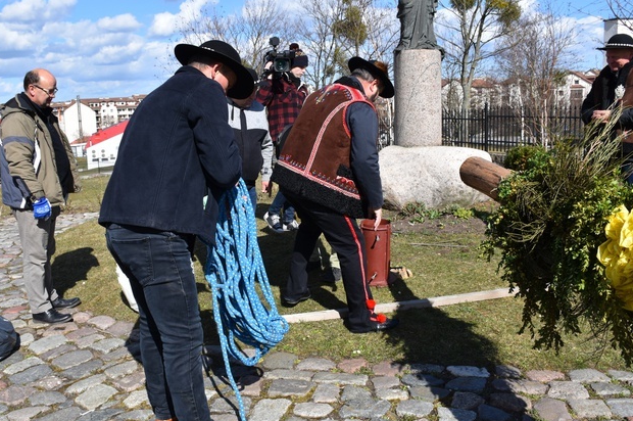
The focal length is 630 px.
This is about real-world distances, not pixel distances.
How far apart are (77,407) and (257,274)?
144 centimetres

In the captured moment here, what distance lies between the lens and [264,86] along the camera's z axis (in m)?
8.10

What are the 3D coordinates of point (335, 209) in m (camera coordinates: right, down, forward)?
(0.14, 0.00, 4.87)

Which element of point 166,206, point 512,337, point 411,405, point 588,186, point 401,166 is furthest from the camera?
point 401,166

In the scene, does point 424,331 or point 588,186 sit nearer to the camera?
point 588,186

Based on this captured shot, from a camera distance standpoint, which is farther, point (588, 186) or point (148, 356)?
point (148, 356)

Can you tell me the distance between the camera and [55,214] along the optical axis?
5627mm

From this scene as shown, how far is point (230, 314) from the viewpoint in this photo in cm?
368

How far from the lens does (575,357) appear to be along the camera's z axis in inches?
169

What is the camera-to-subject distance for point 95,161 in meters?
49.9

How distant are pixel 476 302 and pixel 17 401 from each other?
11.8 ft

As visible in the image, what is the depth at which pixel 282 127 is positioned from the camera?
8235 millimetres

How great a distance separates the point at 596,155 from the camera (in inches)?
105

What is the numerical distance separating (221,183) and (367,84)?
212cm

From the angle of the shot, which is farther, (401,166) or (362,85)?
(401,166)

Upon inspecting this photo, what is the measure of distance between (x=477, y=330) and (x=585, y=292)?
236 centimetres

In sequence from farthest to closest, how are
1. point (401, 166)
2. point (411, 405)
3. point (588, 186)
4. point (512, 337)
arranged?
1. point (401, 166)
2. point (512, 337)
3. point (411, 405)
4. point (588, 186)

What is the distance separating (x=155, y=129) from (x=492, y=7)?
27613 millimetres

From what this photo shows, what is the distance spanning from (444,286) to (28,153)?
3876mm

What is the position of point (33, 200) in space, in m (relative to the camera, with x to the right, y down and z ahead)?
(-2.37, -0.08, 5.16)

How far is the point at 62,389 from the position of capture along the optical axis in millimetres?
4162

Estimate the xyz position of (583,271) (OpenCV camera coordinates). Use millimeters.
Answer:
(1014, 231, 2435)

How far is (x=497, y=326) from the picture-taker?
4859 mm
